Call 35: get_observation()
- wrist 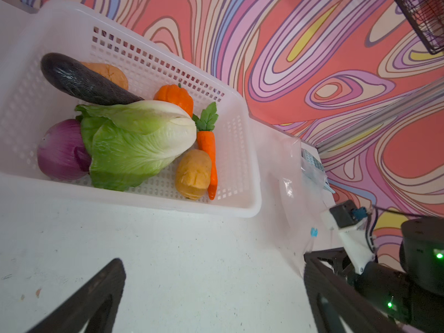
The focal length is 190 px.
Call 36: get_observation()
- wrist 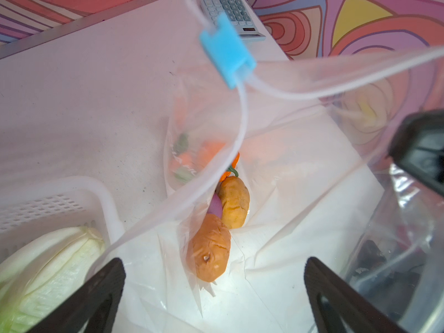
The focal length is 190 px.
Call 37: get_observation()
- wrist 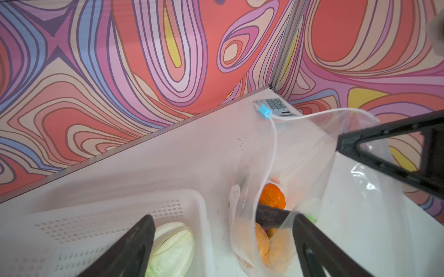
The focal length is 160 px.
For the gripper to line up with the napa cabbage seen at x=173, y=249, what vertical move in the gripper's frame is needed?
Moving 19.5 cm down aligns it.
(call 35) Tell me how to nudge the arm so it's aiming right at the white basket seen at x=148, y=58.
The move is 11.3 cm left and 9.7 cm up.
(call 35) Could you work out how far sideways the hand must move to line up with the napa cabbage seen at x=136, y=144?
For the napa cabbage seen at x=136, y=144: 10.2 cm left.
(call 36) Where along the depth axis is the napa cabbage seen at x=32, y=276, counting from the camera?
It's roughly 19.1 cm from the lens.
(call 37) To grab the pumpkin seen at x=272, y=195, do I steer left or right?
Right, I think.
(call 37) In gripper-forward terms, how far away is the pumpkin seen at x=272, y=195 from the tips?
About 19.9 cm, forward only.
